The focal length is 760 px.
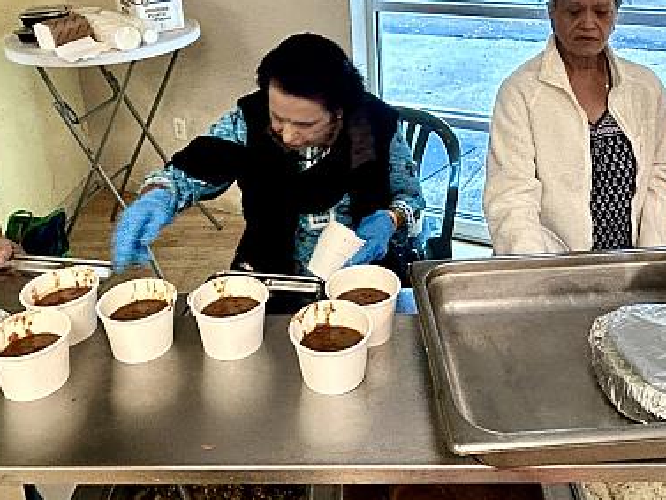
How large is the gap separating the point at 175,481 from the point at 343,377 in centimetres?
19

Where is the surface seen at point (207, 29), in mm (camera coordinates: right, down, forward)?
(-579, -1018, 3347)

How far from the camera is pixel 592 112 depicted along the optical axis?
6.21 feet

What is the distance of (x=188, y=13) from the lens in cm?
334

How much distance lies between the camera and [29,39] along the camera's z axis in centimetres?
298

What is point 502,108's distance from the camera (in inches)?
74.8

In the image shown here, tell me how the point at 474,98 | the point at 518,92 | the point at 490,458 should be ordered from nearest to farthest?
1. the point at 490,458
2. the point at 518,92
3. the point at 474,98

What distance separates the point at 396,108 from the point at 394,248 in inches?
17.3

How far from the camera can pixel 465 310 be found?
0.95 meters

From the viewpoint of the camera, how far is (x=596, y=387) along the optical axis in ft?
2.74

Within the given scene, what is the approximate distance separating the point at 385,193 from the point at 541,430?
3.87 ft

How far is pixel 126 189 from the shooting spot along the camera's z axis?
12.6 feet

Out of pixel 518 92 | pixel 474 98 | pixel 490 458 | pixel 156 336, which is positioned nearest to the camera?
pixel 490 458

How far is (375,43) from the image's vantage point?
327 cm

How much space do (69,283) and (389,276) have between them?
404 millimetres

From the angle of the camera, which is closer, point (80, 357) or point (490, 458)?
point (490, 458)

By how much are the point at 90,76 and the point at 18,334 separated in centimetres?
304

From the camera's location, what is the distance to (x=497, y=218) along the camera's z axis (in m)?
1.90

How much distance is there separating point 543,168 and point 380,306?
1.18 metres

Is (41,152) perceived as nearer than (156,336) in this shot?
No

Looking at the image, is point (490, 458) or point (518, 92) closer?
point (490, 458)

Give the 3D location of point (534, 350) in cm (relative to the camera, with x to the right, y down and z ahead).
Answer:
(22, 11, 90)

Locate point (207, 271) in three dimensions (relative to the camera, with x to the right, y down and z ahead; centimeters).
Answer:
(-52, 7, 311)
